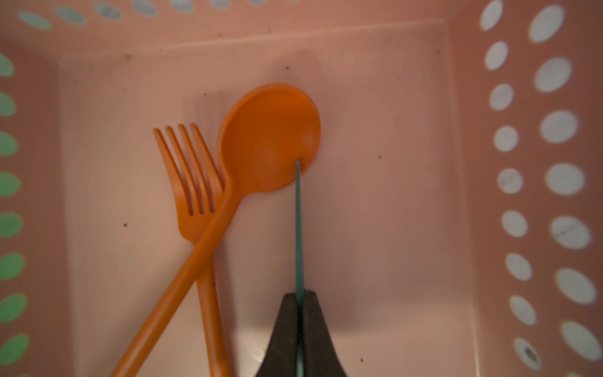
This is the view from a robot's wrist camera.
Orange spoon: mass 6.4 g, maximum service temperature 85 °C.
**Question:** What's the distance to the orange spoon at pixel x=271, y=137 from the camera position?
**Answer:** 9.0 centimeters

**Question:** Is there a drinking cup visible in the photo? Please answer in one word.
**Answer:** No

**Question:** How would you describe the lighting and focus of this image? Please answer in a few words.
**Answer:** Dim and slightly blurry

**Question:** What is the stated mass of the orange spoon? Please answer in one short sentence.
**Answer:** The stated mass of the orange spoon is 6.4 g.

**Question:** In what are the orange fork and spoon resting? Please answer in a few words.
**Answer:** A pink basket with holes

